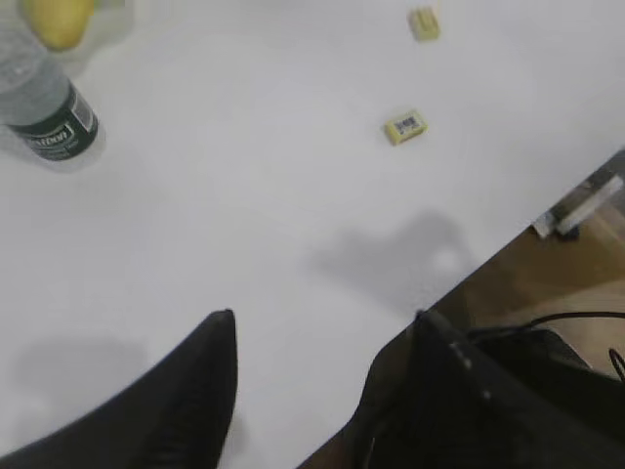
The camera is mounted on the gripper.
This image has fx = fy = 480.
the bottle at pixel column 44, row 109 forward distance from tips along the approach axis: 257 millimetres.
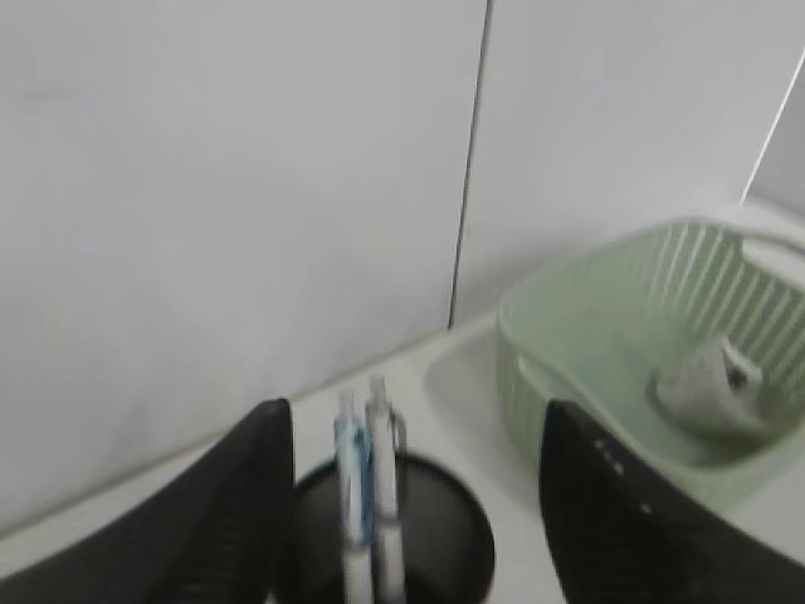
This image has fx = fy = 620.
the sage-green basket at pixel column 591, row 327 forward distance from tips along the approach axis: 291 millimetres.
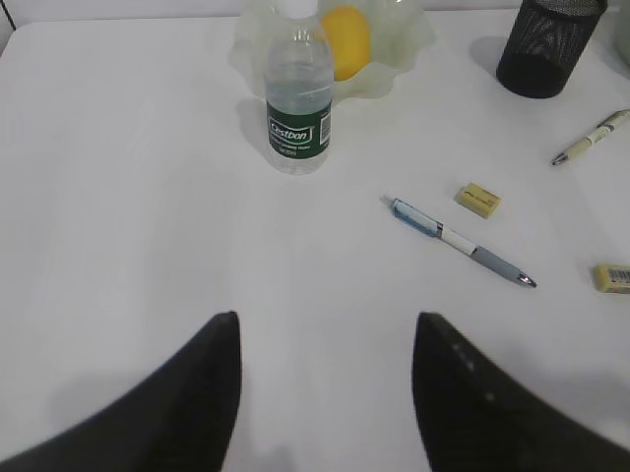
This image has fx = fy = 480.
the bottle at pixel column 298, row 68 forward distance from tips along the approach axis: 301 millimetres.
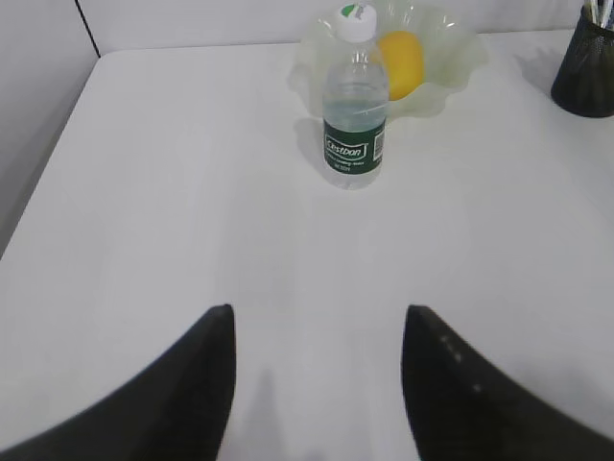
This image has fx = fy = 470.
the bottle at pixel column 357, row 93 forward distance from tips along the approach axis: 306 millimetres.
